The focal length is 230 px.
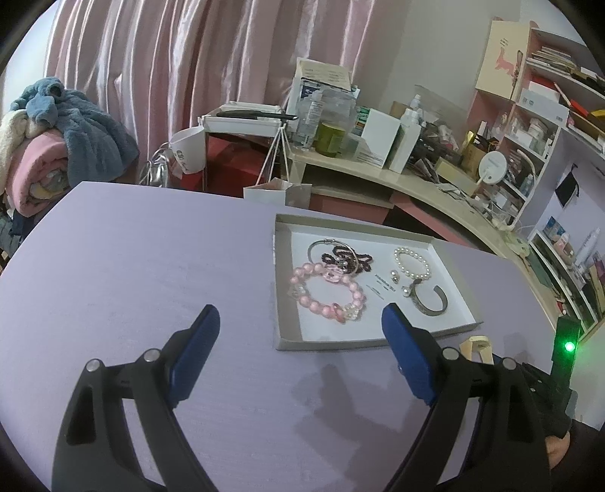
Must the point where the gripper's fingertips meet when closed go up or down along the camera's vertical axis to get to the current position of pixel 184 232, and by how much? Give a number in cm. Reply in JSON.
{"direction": "up", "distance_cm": 5.6}

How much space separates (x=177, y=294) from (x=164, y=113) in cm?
92.4

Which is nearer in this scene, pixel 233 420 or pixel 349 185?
pixel 233 420

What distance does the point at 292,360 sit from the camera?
0.666 feet

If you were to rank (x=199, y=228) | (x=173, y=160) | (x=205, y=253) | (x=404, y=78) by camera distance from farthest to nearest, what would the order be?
(x=404, y=78), (x=173, y=160), (x=199, y=228), (x=205, y=253)

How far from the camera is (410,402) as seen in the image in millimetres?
184

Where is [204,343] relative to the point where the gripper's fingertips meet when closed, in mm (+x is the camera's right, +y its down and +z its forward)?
(-42, 7, -42)

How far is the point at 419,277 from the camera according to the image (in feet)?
1.082

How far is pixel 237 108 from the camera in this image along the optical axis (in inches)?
25.24

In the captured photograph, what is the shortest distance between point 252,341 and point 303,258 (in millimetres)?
136

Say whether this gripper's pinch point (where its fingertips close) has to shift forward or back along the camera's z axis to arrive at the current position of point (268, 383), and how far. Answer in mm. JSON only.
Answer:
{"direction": "forward", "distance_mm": 50}

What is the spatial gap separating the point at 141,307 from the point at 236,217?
0.642 feet

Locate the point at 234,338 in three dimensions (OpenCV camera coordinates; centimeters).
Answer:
(-6.5, 8.8, 20.6)

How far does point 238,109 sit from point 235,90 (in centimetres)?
22.7

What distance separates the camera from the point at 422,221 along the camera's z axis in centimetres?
72.5

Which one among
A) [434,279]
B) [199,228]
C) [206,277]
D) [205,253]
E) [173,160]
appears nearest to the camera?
[206,277]

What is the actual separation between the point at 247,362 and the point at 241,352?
1.2 centimetres

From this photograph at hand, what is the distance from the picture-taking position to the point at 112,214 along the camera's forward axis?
0.922 ft

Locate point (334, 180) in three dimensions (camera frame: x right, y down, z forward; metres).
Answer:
(0.110, -0.224, 0.753)

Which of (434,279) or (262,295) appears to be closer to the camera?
(262,295)

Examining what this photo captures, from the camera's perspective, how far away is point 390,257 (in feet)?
1.163

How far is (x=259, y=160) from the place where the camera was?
697mm

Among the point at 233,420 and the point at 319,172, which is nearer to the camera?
the point at 233,420

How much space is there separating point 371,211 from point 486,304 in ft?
1.728

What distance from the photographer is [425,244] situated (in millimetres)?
395

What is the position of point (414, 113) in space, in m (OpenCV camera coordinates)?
(0.476, -0.566, 0.781)

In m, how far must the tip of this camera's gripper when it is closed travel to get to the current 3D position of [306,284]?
0.149
